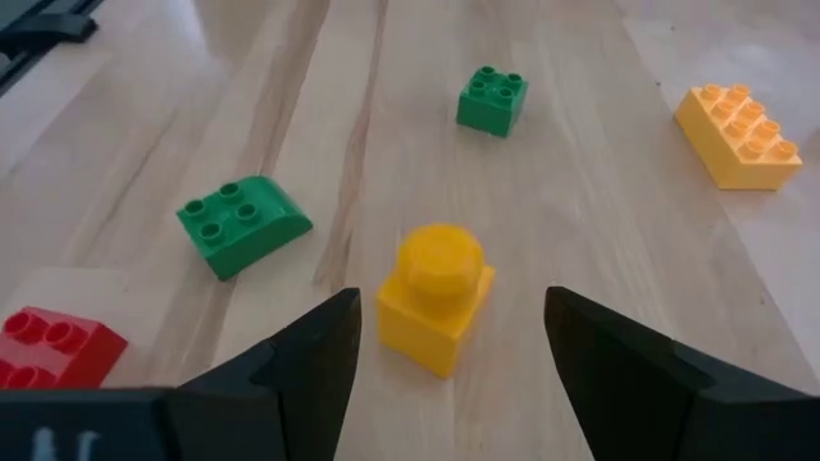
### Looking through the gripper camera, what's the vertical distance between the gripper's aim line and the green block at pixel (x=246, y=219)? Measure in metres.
up 0.004

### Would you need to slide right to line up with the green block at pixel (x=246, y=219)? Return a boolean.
false

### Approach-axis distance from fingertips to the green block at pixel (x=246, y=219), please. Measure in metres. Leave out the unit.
0.057

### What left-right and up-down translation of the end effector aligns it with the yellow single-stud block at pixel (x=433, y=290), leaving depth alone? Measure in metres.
left 0.005 and up 0.004

